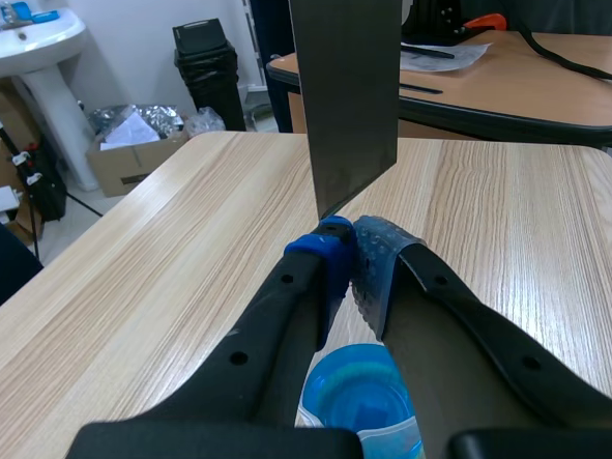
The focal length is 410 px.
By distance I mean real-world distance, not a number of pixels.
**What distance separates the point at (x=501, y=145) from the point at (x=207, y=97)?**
1928 mm

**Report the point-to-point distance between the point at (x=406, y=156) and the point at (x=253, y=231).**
234 mm

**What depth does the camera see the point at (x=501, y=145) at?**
537 mm

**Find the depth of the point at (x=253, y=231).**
461 mm

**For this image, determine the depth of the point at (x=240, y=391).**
61 mm

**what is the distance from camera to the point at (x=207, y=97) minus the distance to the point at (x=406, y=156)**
1650 mm

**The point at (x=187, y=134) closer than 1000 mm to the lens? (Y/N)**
N

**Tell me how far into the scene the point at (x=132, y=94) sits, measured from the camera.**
2276 mm

